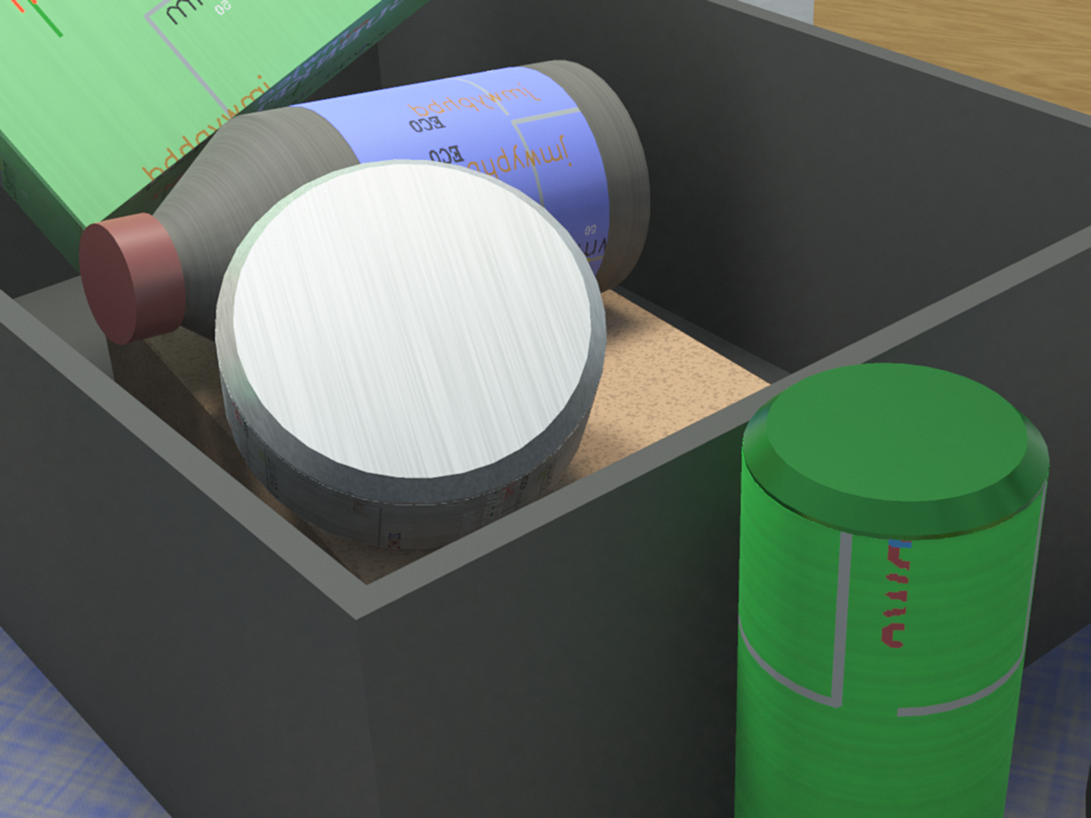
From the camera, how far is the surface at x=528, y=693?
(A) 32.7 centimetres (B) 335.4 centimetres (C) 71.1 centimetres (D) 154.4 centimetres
A
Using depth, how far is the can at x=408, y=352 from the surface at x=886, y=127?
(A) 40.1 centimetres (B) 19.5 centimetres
B
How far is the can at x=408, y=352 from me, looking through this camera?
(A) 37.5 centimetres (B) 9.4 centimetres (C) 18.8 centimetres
A
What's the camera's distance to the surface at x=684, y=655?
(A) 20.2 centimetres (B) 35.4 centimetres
B
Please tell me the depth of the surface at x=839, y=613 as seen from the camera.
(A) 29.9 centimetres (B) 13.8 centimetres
A
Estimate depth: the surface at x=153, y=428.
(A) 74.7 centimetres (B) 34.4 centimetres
B
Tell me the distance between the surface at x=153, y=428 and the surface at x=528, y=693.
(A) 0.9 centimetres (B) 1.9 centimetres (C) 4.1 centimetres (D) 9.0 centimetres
D
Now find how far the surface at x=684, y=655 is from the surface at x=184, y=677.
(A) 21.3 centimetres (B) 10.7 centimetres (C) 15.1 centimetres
B
